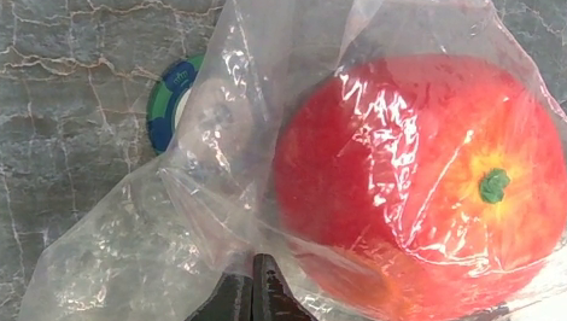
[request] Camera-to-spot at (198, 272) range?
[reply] Roughly 16.2 cm.
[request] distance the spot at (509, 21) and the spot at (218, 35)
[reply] Roughly 12.9 cm.
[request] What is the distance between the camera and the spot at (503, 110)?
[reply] Roughly 13.9 cm.
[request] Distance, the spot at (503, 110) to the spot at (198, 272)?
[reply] Roughly 10.0 cm.
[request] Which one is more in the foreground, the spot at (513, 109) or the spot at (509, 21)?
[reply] The spot at (513, 109).
